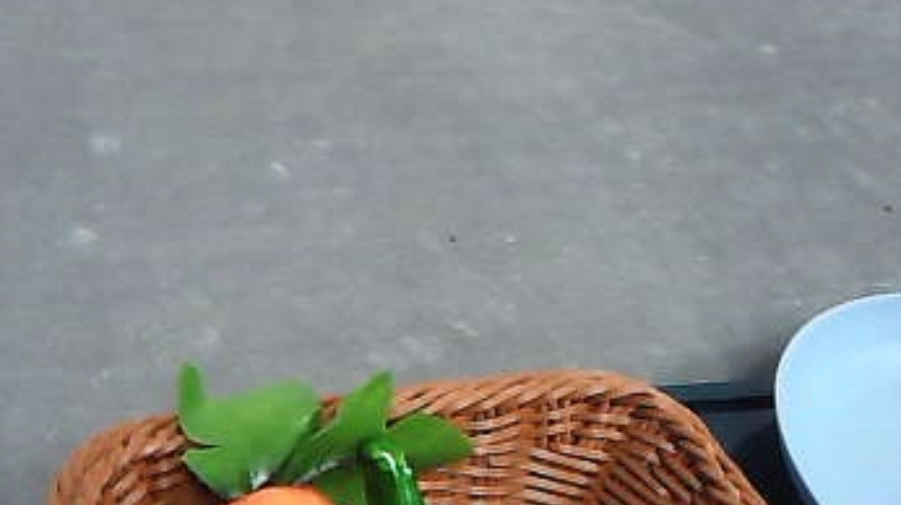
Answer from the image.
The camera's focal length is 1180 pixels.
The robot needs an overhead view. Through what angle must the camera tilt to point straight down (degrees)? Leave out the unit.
55
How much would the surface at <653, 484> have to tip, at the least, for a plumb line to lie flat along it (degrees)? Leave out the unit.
20
